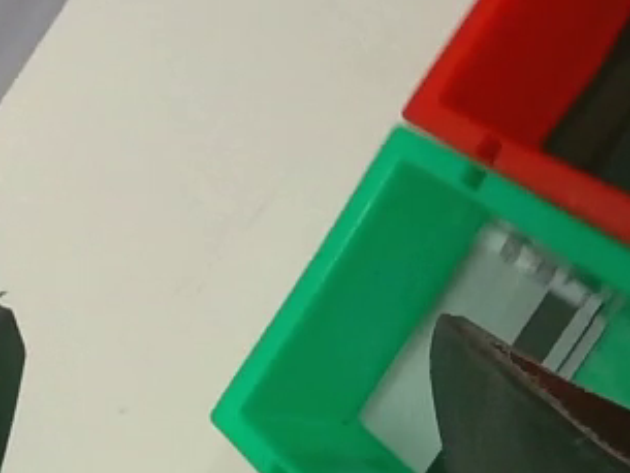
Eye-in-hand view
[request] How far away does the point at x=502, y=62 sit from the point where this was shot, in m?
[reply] Roughly 0.270 meters from the viewpoint.
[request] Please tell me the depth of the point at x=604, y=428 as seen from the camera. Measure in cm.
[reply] Maybe 9.2 centimeters.
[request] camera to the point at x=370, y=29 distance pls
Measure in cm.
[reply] The camera is 37.7 centimeters from the point at x=370, y=29.
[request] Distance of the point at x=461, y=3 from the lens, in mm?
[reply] 354 millimeters or so.
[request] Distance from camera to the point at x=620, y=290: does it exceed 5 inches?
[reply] Yes
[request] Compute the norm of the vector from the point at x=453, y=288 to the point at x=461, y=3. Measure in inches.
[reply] I'd say 5.0 inches.
